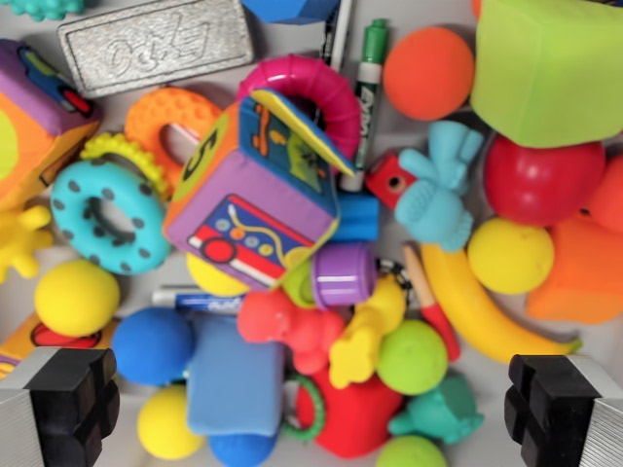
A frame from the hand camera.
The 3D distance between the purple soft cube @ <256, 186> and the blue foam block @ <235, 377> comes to 0.199 meters.
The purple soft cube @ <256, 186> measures 0.102 meters across.
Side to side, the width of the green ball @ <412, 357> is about 0.059 meters.
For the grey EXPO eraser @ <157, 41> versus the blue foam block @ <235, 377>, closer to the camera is the grey EXPO eraser.
